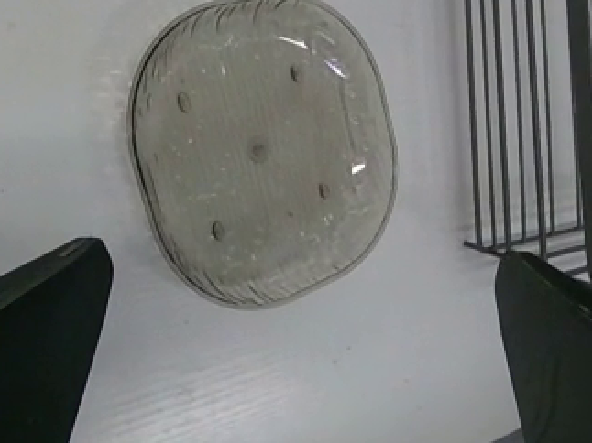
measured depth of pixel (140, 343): 323 mm
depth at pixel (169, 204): 328 mm
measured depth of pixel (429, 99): 419 mm
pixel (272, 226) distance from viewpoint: 360 mm
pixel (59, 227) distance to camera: 300 mm
